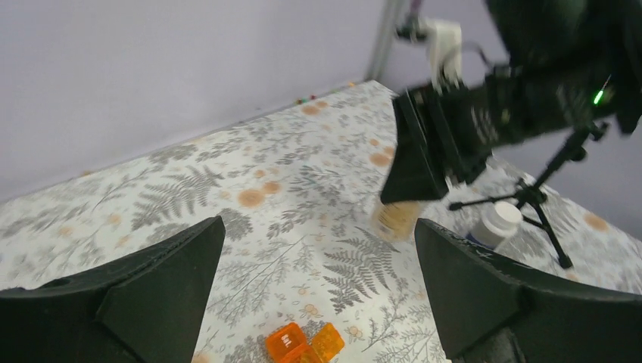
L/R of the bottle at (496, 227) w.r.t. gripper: right
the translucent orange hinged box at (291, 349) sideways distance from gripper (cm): left 3
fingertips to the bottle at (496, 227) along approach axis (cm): 17
